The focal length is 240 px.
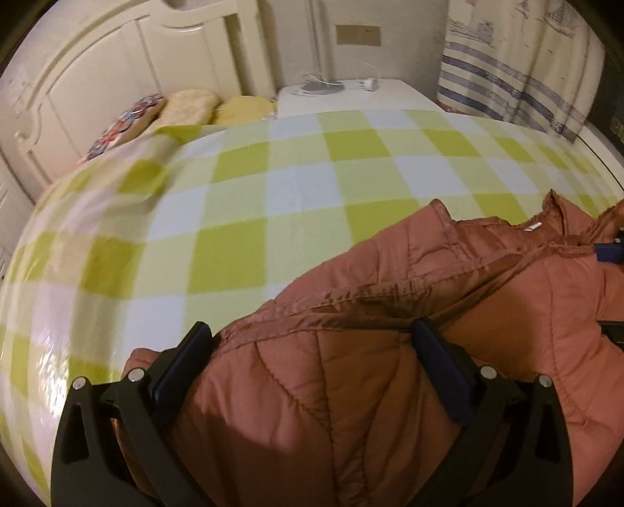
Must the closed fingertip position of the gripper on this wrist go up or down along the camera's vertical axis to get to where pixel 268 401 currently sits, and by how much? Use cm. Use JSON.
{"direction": "down", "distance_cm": 2.0}

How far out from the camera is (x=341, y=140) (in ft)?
0.72

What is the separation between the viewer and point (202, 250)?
0.17 m

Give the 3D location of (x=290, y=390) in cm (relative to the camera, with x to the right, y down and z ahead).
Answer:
(-0.8, 5.1, 8.3)

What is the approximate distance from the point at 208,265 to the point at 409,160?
19.0 cm

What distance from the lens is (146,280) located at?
16.0cm

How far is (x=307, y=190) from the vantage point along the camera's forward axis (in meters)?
0.19

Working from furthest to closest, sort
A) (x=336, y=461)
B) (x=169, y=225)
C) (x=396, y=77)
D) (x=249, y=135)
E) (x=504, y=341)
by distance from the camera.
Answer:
(x=396, y=77), (x=249, y=135), (x=169, y=225), (x=504, y=341), (x=336, y=461)

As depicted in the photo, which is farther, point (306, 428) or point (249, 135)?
point (249, 135)

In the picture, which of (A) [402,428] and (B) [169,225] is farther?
(B) [169,225]

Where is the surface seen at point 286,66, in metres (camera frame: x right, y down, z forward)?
(-0.093, -0.734, 0.703)

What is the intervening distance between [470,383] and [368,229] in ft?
0.39

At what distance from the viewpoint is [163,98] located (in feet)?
1.90

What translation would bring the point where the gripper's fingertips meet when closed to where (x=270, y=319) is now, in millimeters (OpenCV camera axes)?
(-18, -7, -24)

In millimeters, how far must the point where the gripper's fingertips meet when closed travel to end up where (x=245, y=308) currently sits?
40

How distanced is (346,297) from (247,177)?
15.2cm

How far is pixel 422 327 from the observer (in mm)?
96

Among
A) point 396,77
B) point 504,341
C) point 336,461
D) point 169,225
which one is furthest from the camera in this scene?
point 396,77

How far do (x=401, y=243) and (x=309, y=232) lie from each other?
0.06 meters

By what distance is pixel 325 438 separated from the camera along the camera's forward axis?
7.1 centimetres

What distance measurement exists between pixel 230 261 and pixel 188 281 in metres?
0.04

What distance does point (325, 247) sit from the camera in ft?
0.51

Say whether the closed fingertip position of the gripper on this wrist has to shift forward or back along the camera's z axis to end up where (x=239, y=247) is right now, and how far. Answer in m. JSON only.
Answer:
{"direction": "forward", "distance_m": 0.034}

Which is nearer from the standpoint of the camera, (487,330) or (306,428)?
(306,428)

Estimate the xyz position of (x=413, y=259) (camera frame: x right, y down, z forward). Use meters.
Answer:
(0.058, 0.001, 0.128)

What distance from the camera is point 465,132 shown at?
21.6 cm

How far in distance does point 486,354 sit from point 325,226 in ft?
0.42
